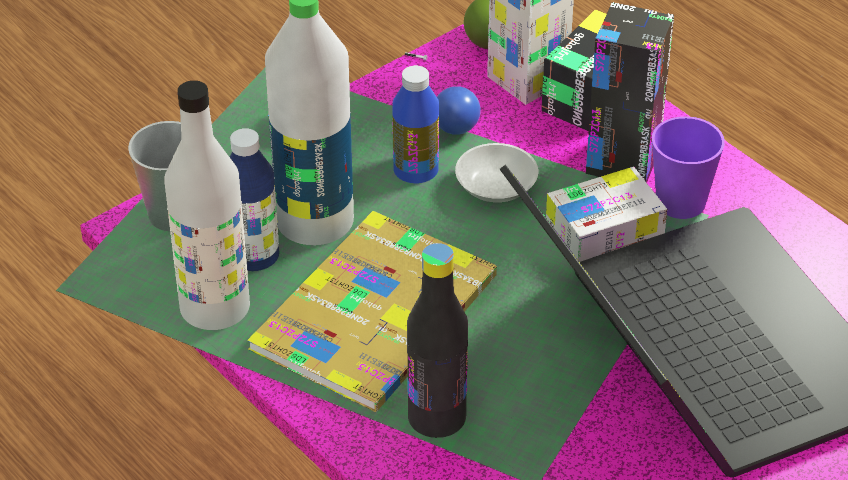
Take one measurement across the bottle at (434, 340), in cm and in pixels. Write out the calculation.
True size ≈ 5.9 cm
Endpoints: (407, 340), (467, 340)
Size in the image = 467 − 407 = 60 px
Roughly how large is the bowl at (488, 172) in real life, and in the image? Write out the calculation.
True size ≈ 9.3 cm
Endpoints: (456, 172), (537, 172)
Size in the image = 537 − 456 = 81 px
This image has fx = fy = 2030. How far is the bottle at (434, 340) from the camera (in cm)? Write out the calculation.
Depth = focal length × true size ÷ size in the image = 2030 × 5.9 ÷ 60 = 199.6 cm
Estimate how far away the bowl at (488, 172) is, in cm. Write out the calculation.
Depth = focal length × true size ÷ size in the image = 2030 × 9.3 ÷ 81 = 233.1 cm
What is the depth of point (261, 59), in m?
3.625
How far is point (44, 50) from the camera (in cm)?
364.4
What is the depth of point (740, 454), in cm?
203.2
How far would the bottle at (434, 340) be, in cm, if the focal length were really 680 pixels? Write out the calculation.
Depth = focal length × true size ÷ size in the image = 680 × 5.9 ÷ 60 = 66.9 cm
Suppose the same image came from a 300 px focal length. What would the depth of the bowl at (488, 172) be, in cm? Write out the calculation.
Depth = focal length × true size ÷ size in the image = 300 × 9.3 ÷ 81 = 34.4 cm
